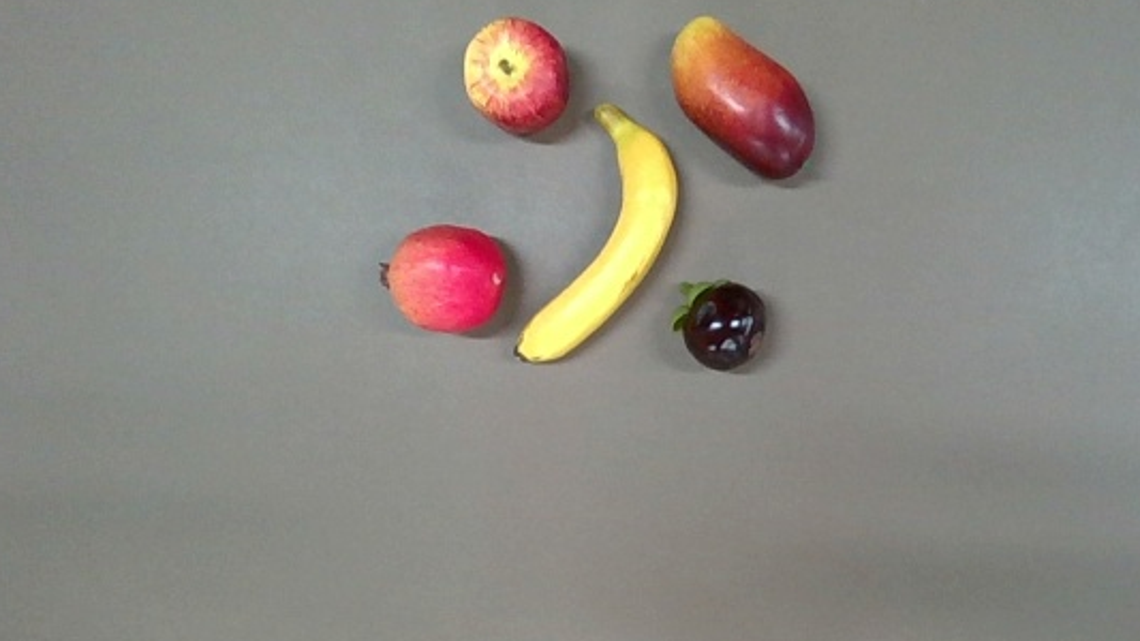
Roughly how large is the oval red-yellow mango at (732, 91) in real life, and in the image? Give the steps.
Physical size ≈ 11.6 cm
Endpoints: (673, 47), (811, 151)
Apparent size = √((811 - 673)² + (151 - 47)²) = 173 px
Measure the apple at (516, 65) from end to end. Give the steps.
Physical size ≈ 7.2 cm
Endpoints: (516, 18), (516, 133)
Apparent size = 133 - 18 = 115 px
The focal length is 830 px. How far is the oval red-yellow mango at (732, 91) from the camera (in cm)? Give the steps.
Distance from the camera = focal length · physical size / apparent size = 830 · 11.6 / 173 = 55.7 cm
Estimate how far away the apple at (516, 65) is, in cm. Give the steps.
Distance from the camera = focal length · physical size / apparent size = 830 · 7.2 / 115 = 52.0 cm
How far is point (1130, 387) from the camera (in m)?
0.602
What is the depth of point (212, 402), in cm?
65.2
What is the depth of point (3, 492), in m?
0.673
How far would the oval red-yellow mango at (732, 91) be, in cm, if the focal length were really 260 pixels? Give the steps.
Distance from the camera = focal length · physical size / apparent size = 260 · 11.6 / 173 = 17.4 cm
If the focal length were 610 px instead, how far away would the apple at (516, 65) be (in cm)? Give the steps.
Distance from the camera = focal length · physical size / apparent size = 610 · 7.2 / 115 = 38.2 cm
